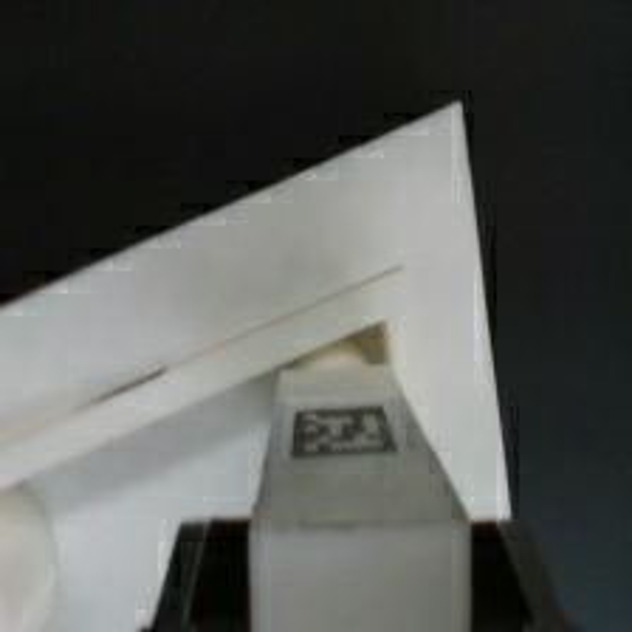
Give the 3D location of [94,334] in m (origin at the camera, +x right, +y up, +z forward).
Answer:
(-0.063, -0.004, 0.124)

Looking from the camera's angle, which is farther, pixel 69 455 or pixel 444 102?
pixel 444 102

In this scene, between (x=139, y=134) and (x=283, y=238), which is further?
(x=139, y=134)

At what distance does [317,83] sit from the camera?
14.6cm

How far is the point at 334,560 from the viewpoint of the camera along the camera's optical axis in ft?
0.20

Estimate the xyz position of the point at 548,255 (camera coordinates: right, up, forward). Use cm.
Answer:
(7.6, 1.0, 14.9)

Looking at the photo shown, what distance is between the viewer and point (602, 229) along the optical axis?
14.9cm

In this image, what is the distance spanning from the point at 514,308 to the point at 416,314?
0.05 metres

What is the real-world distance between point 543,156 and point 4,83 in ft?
0.58

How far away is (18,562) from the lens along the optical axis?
0.450 ft

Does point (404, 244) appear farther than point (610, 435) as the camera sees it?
No

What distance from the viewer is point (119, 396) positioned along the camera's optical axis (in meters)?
0.12

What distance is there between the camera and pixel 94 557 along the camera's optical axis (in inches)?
6.18

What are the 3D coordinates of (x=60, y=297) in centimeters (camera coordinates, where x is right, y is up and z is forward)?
(-7.1, 0.2, 12.3)

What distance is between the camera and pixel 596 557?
15.7 centimetres

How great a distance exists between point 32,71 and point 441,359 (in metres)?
0.14

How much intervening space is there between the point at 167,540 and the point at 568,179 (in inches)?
5.99

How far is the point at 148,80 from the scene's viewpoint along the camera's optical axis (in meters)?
0.15

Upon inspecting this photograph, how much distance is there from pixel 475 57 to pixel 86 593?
0.17 meters

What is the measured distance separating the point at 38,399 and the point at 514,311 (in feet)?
0.48

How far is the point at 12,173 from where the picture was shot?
0.490ft
